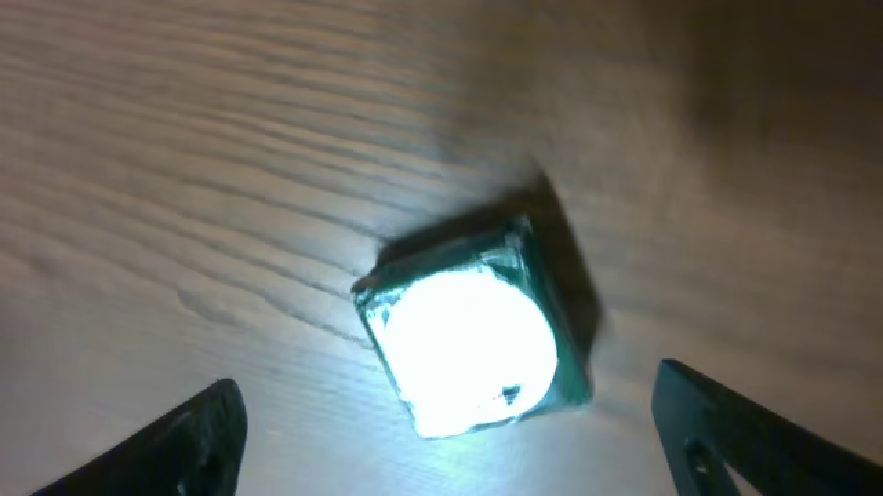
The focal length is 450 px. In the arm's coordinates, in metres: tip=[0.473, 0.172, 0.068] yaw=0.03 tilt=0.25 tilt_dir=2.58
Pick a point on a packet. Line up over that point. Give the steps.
Packet: at (469, 331)
Going straight down, the gripper lands at: (470, 314)
Gap right in the picture ≈ 0.000 m
Gap up in the picture ≈ -0.006 m
Picture right, in the arm's axes = (cos(yaw), sin(yaw)) = (cos(0.03), sin(0.03)) = (1.000, 0.030)
Picture up, in the arm's axes = (-sin(yaw), cos(yaw)) = (-0.030, 1.000)
Move = gap right × picture right + gap up × picture up = 0.000 × (1.000, 0.030) + (-0.006) × (-0.030, 1.000) = (0.000, -0.006) m
Goal = tip + move = (0.473, 0.172) + (0.000, -0.006) = (0.473, 0.166) m
Distance to move = √(0.000² + (-0.006)²) = 0.006 m
Lined up already (within 0.02 m)? 0.006 < 0.02, so yes
